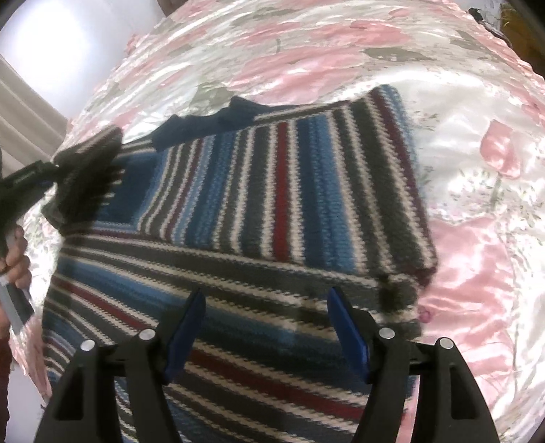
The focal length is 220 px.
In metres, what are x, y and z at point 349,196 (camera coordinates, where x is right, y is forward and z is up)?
(0.060, 0.165, 0.019)

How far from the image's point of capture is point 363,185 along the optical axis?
15.9 cm

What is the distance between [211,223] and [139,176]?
173 mm

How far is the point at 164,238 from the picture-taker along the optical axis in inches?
8.42

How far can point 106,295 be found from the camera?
20.1cm

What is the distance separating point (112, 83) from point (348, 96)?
0.899 m

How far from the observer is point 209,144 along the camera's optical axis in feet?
0.842

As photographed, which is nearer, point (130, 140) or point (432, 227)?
point (432, 227)

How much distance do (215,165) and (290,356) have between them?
20.5 cm

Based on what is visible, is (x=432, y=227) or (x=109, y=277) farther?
(x=109, y=277)

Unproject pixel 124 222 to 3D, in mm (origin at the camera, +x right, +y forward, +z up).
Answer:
(-198, 251, 1)

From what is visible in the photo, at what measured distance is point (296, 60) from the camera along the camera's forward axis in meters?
0.295

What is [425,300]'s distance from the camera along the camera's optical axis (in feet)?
0.388

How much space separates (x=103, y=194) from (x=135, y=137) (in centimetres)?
12.4

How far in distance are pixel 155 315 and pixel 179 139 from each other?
0.237 m

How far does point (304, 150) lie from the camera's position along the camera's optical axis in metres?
0.204

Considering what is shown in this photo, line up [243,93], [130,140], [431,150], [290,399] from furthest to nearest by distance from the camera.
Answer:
[130,140], [243,93], [431,150], [290,399]

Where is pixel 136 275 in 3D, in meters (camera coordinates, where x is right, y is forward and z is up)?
(-0.150, 0.206, -0.058)

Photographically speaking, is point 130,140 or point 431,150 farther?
point 130,140

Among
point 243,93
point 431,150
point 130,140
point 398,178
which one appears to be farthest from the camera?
point 130,140

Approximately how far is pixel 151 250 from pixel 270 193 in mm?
143

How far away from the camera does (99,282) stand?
21.2 centimetres

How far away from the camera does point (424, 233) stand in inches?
4.65
